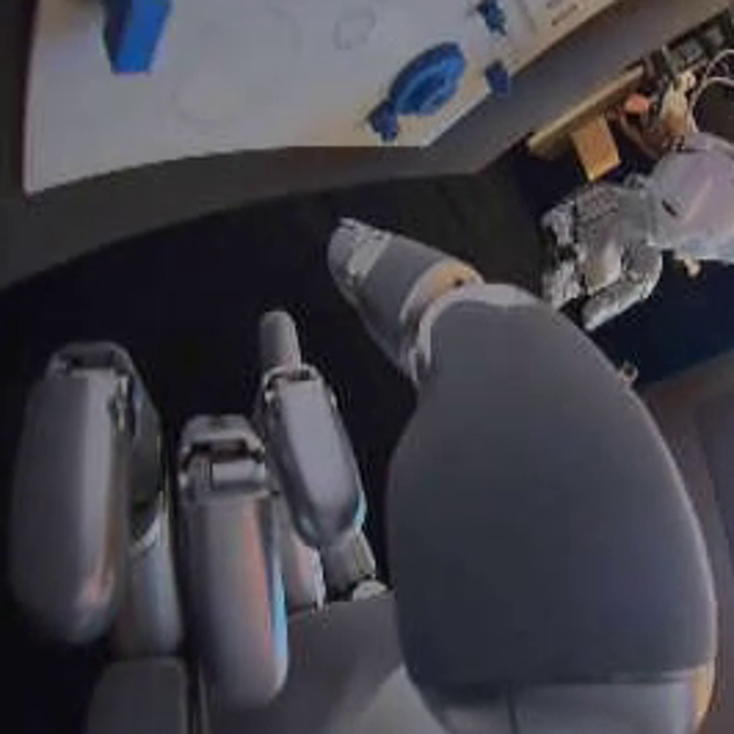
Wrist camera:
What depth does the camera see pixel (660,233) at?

29.2 centimetres.

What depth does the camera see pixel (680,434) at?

200.1 centimetres.

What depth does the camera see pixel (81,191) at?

15.2 centimetres.

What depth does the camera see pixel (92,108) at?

11.2 centimetres.

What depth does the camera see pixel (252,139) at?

20.9 centimetres.

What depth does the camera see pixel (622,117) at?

148.5 centimetres.

